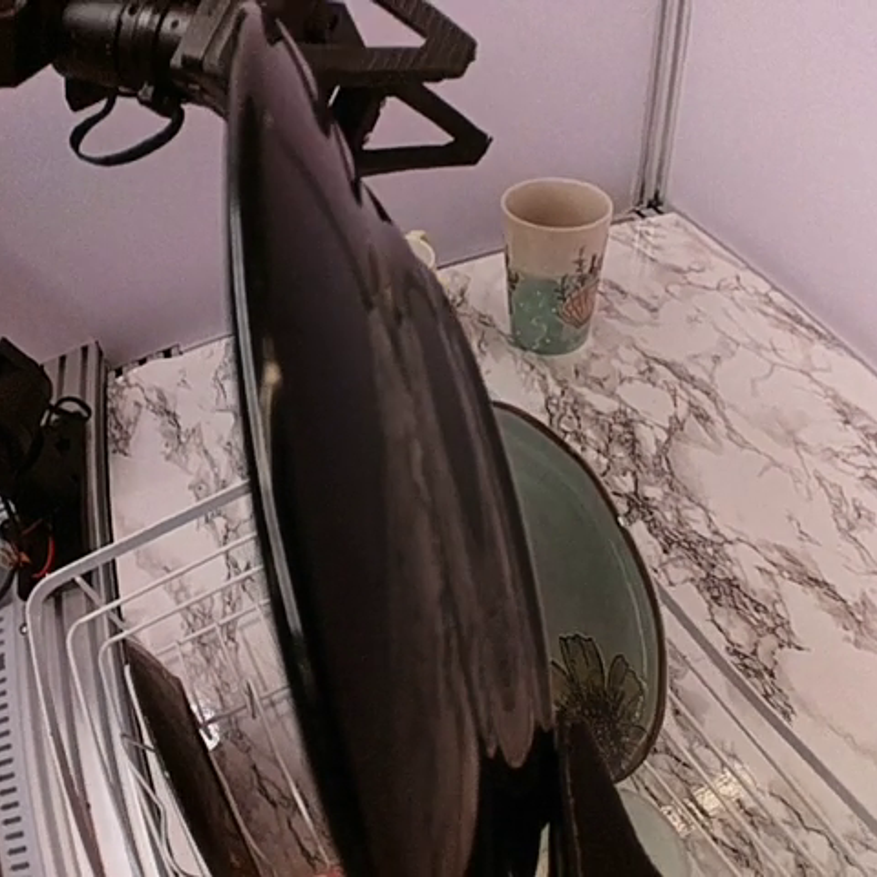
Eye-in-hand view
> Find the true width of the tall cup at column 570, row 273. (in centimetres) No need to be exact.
8cm
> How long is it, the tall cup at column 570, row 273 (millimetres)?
155mm
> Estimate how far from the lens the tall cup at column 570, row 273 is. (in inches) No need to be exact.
20in
